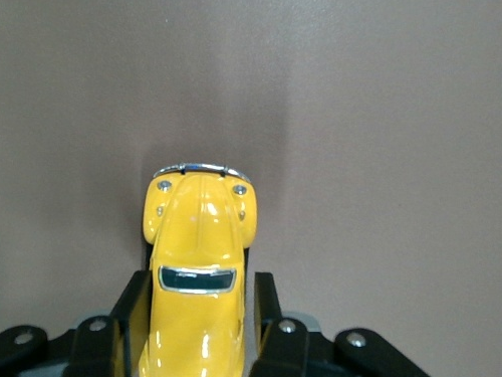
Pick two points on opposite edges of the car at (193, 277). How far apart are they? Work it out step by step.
Physical span ≈ 3.5 cm
Opposite edges: (151, 276), (244, 279)
Span in the image = sqrt((244 - 151)^2 + (279 - 276)^2) = 93 px
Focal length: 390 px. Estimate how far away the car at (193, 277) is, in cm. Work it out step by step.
Depth = focal length * physical span / span in the image = 390 * 3.5 / 93 = 14.7 cm
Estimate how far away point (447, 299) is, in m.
0.192
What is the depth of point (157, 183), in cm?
15.8
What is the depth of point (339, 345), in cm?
10.6
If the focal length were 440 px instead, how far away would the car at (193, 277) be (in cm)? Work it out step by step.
Depth = focal length * physical span / span in the image = 440 * 3.5 / 93 = 16.6 cm
